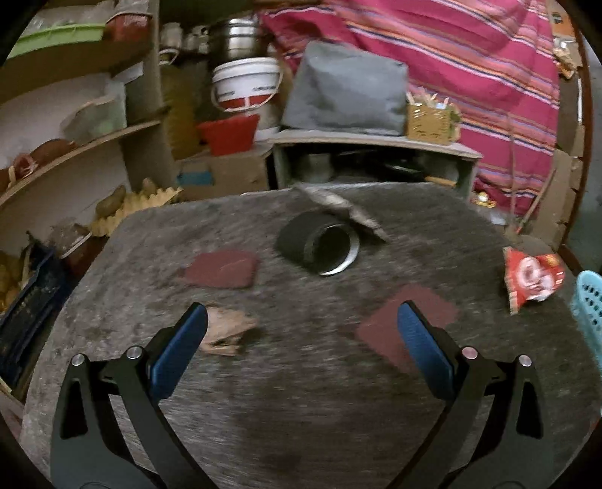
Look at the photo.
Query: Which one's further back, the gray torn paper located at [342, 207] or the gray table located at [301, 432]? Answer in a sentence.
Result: When the gray torn paper located at [342, 207] and the gray table located at [301, 432] are compared by camera distance, the farther is the gray torn paper.
